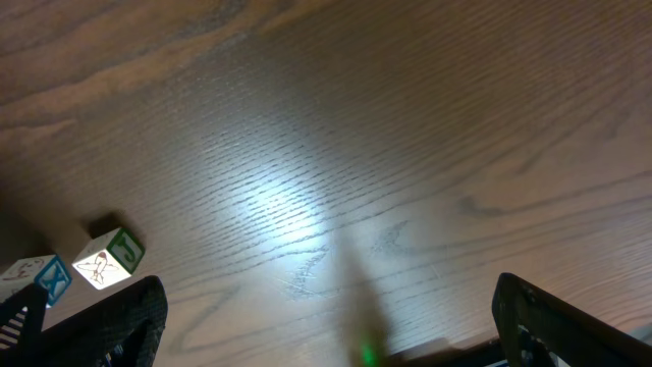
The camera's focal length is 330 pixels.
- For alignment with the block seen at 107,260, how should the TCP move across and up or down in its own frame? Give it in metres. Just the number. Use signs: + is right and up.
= -0.158, -0.081
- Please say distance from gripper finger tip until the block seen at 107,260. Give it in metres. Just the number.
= 0.215
